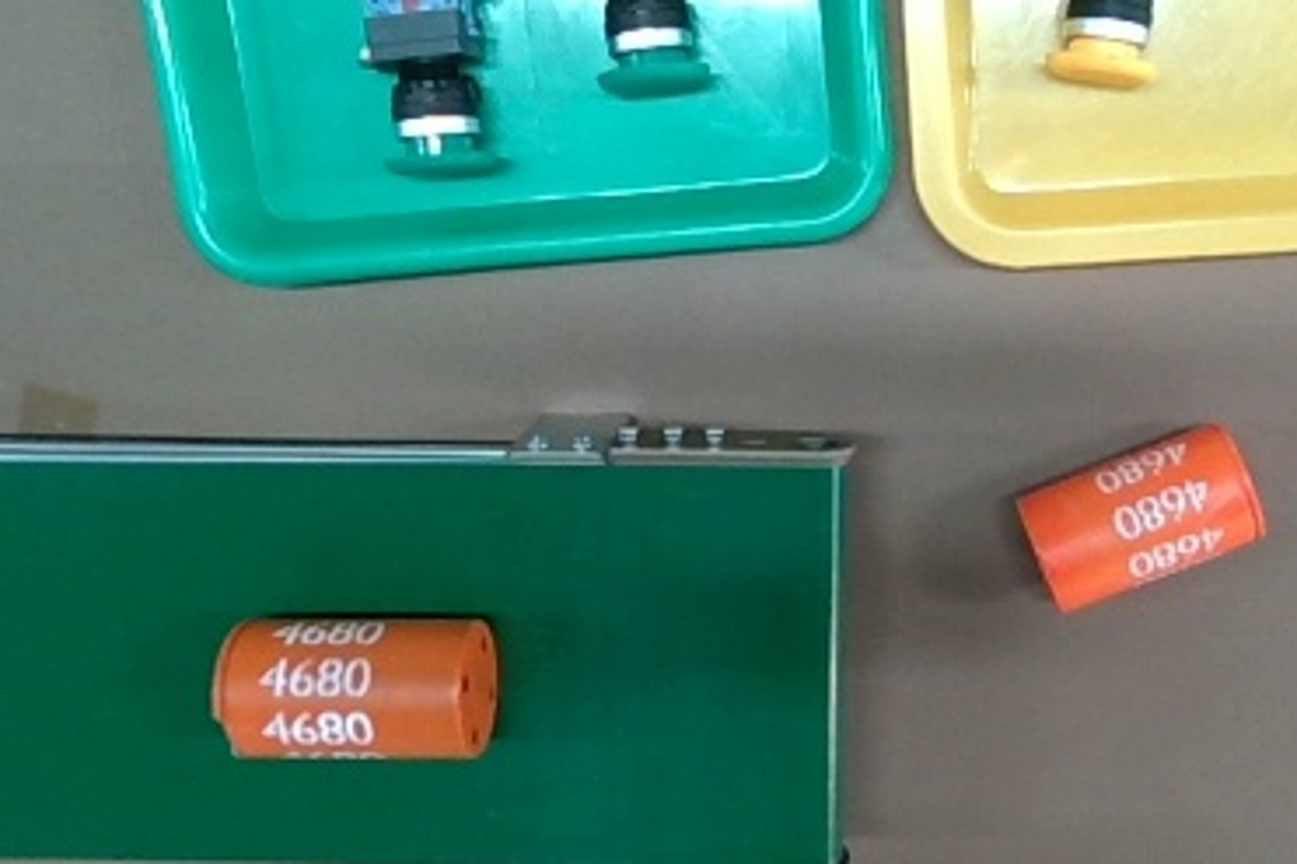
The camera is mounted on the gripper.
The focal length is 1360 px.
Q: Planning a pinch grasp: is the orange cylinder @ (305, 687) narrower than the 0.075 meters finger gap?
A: yes
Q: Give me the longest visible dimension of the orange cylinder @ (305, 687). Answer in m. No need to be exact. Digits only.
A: 0.09
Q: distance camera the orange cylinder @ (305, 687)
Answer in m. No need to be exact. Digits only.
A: 0.44
